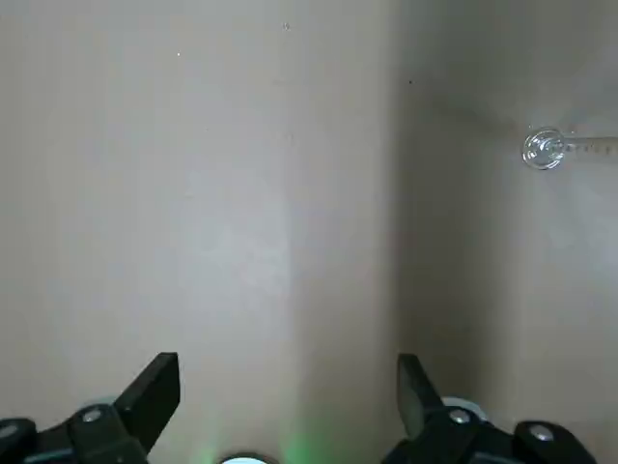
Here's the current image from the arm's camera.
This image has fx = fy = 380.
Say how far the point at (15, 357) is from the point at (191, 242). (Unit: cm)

40.8 cm.

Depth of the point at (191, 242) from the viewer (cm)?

60.2 cm.

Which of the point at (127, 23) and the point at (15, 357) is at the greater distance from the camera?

The point at (15, 357).

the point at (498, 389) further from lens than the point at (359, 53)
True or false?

True.

